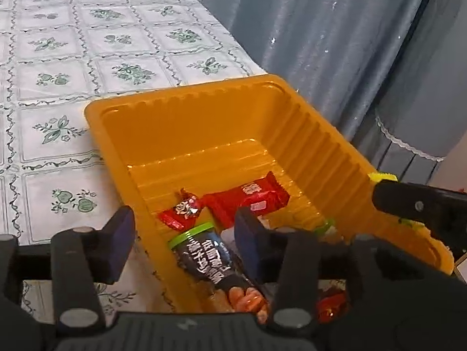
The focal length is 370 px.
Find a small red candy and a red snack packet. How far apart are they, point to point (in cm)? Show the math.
Small red candy: at (181, 210), depth ≈ 29.6 cm
Red snack packet: at (247, 197), depth ≈ 30.1 cm
Difference in the image plane ≈ 5.6 cm
Depth difference = 30.1 − 29.6 = 0.5 cm
Total distance = √(difference in the image plane² + depth difference²) = √(5.6² + 0.5²) = 5.6 cm
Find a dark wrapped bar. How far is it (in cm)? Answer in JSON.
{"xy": [209, 263], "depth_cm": 25.7}
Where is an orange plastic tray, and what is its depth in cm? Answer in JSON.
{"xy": [215, 109], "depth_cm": 36.2}
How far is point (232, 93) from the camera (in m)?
0.364
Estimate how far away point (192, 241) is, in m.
0.266
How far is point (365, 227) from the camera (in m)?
0.294
